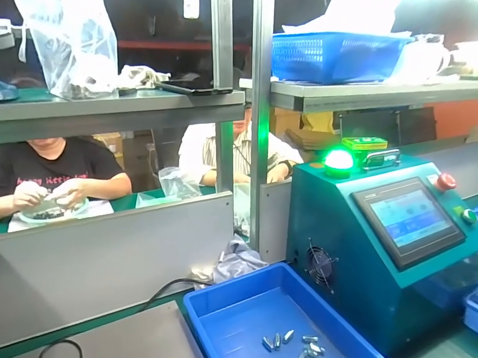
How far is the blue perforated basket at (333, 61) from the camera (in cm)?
69.8
